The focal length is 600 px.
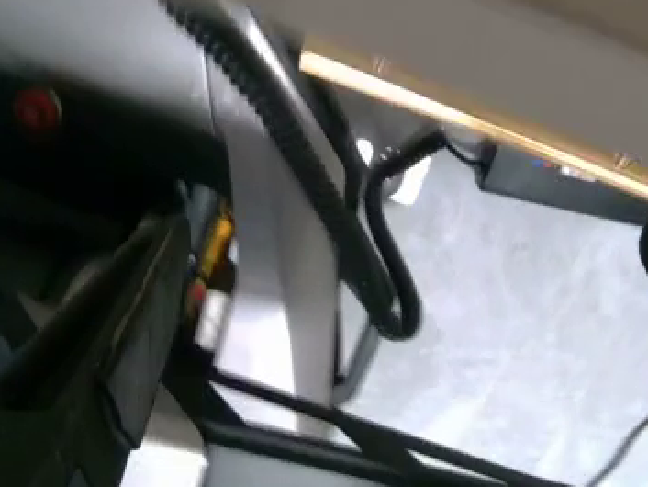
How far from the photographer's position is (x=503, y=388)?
0.869 meters

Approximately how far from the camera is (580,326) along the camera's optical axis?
2.610 feet

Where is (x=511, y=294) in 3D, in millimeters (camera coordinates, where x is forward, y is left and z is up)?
(778, -248, -68)

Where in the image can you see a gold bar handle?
[489,120]

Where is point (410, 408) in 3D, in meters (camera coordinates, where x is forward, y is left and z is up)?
(0.915, -0.133, -0.254)

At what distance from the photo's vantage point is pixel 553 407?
881 mm

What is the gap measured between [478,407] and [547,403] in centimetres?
10.4

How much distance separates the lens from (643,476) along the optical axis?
95.4 cm

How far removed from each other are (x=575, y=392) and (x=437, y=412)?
208 millimetres

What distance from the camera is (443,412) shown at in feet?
2.994

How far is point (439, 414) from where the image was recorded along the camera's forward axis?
913mm

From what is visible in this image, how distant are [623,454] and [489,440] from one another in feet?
0.725

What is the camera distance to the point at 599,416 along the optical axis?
885mm

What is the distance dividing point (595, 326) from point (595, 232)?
0.499ft

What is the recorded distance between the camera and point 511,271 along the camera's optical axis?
0.758m
